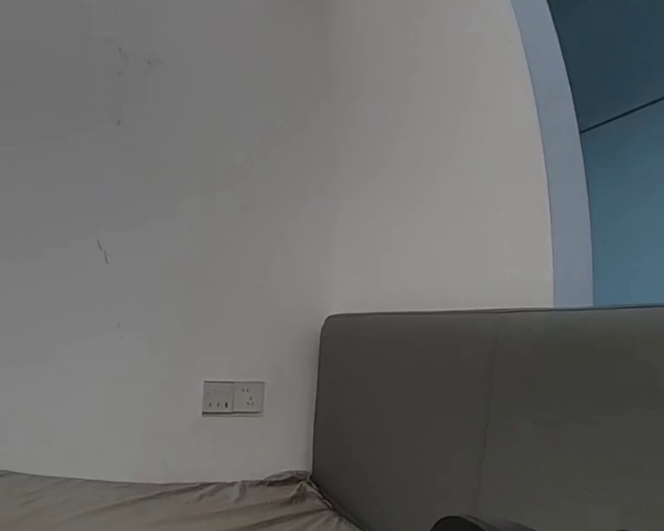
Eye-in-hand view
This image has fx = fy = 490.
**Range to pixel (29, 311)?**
Somewhere near 113.6 centimetres.

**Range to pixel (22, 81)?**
Somewhere near 118.8 centimetres.

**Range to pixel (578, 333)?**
Somewhere near 62.1 centimetres.

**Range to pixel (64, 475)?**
Somewhere near 112.7 centimetres.

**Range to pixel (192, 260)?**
Somewhere near 134.4 centimetres.

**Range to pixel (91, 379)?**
Somewhere near 119.1 centimetres.

